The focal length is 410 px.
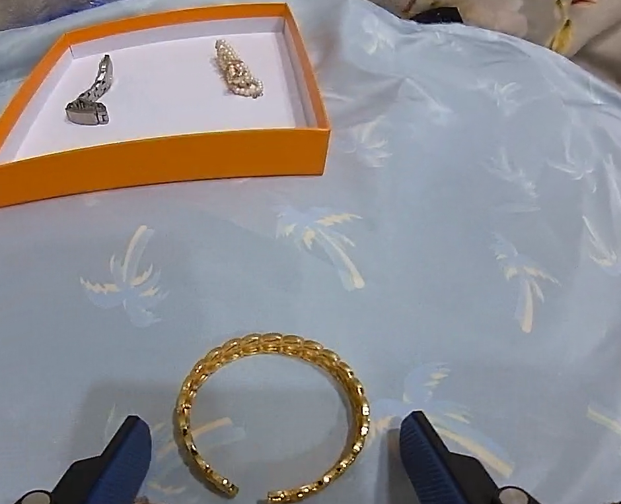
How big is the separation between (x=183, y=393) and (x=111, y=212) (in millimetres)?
112

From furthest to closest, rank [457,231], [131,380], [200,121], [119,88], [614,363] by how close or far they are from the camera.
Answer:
[119,88], [200,121], [457,231], [614,363], [131,380]

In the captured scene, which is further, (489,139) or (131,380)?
(489,139)

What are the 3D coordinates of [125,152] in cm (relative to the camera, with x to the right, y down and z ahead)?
(-9.1, -5.2, 18.5)

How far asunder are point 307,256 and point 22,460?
0.137 m

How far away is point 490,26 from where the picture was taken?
44.2 cm

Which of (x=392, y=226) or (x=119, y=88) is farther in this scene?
(x=119, y=88)

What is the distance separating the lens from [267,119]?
0.250 metres

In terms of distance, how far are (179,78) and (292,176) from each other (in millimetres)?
143

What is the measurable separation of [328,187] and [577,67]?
0.478 meters

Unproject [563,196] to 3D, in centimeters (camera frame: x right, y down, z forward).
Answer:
(17.4, -4.4, 24.1)

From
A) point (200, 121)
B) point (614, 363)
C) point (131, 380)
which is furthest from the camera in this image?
point (200, 121)

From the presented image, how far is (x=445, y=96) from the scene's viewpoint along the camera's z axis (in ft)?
0.994

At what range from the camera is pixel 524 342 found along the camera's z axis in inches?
5.91

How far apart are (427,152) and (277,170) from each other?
9.7 centimetres

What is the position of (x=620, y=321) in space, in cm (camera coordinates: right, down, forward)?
(16.2, 2.9, 16.5)

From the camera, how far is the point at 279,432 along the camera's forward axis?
0.383 feet

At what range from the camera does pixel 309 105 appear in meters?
0.235

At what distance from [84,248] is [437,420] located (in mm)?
165

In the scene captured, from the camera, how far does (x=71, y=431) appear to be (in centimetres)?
10.7

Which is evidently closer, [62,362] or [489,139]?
[62,362]

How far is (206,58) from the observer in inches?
11.79

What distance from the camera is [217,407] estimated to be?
121 millimetres
